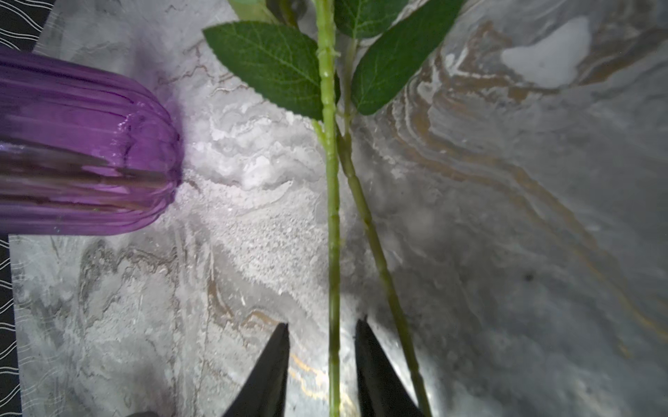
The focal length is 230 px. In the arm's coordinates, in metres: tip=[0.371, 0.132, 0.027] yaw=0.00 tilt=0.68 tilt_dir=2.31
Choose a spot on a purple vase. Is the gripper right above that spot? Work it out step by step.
Purple vase: pixel (83, 144)
Where the gripper would land: (342, 321)
Gap right in the image ≈ -0.136 m
Gap up in the image ≈ 0.082 m
Image right, in the arm's axes = (cos(yaw), sin(yaw)) = (cos(0.00), sin(0.00)) = (1.000, 0.000)
Image up, in the arm's axes = (-sin(yaw), cos(yaw)) = (0.000, 1.000)
Move = gap right × image right + gap up × image up = -0.136 × (1.000, 0.000) + 0.082 × (0.000, 1.000) = (-0.136, 0.082) m
New position = tip + move = (0.371, 0.132) + (-0.136, 0.082) = (0.235, 0.214) m
Distance to move = √((-0.136)² + 0.082²) = 0.159 m
Lined up (within 0.02 m)? 0.159 ≥ 0.02, so no
